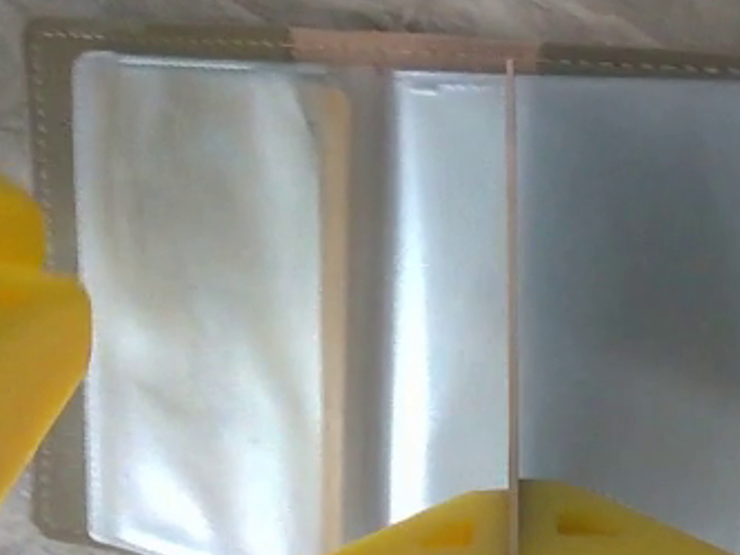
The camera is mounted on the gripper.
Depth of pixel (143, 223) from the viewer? 17.1 cm
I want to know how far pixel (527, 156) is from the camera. 13.4 cm
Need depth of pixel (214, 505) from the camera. 18.0 cm
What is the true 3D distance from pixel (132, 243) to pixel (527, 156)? 8.0 cm
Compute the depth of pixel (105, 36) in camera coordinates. 16.8 cm
